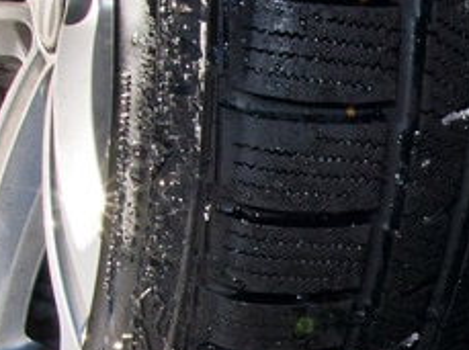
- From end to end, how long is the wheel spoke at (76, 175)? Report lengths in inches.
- 6.8 inches.
